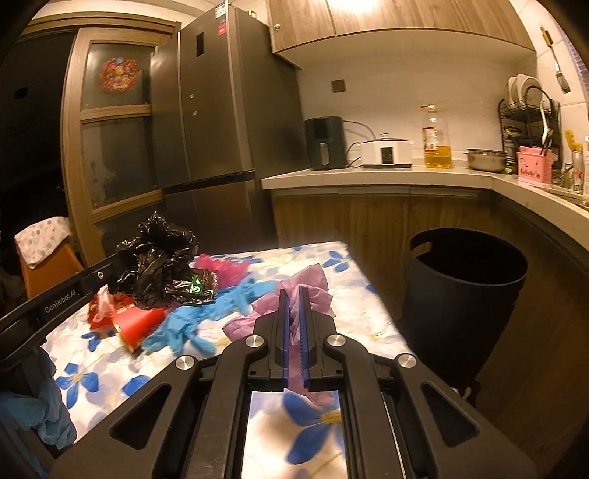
depth from camera for pixel (x=399, y=159)
Answer:
94.6 centimeters
depth from camera for pixel (x=168, y=294)
Answer:
15.9 centimeters
depth from camera for pixel (x=358, y=306)
Answer:
33.9 centimeters
depth from camera for pixel (x=227, y=199)
Answer:
99.9 centimeters
depth from camera for pixel (x=341, y=74)
Answer:
114.5 centimeters
depth from camera for pixel (x=368, y=73)
Answer:
107.1 centimeters
